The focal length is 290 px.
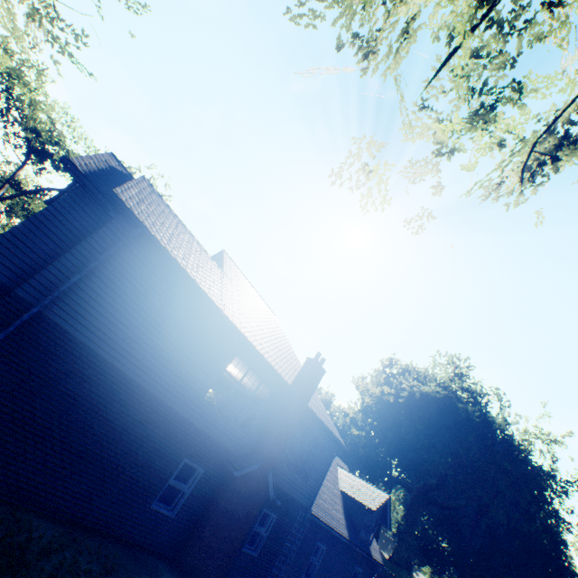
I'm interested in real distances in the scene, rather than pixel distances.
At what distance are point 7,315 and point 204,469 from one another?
7769 mm

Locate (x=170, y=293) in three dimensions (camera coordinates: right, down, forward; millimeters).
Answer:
(-3907, 163, 9508)

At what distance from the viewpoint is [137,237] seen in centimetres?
880

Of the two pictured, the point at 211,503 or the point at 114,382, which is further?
the point at 211,503

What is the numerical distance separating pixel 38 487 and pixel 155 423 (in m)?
2.93

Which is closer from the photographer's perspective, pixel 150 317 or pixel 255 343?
pixel 150 317

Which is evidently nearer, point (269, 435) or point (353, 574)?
point (269, 435)

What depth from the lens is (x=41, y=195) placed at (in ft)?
84.9

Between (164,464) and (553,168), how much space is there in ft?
39.9

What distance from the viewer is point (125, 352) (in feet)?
28.3

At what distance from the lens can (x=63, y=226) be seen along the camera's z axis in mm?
8000

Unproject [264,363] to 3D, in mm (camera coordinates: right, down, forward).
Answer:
(-1018, 3055, 11852)

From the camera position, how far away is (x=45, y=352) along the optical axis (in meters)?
7.36

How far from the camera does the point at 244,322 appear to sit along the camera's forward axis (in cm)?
1209

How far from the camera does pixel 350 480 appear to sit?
20797 millimetres

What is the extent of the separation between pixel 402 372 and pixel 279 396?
140ft

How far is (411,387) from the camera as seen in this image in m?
43.5

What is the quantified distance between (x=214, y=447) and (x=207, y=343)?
390 centimetres

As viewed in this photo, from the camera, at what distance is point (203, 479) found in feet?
34.2

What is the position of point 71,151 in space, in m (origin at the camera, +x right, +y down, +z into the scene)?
(-20.62, -13.08, 27.44)

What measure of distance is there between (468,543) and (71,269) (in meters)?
41.8

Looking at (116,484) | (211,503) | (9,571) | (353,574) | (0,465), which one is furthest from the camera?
(353,574)

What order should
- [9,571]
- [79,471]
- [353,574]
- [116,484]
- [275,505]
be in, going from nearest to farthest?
[9,571] → [79,471] → [116,484] → [275,505] → [353,574]
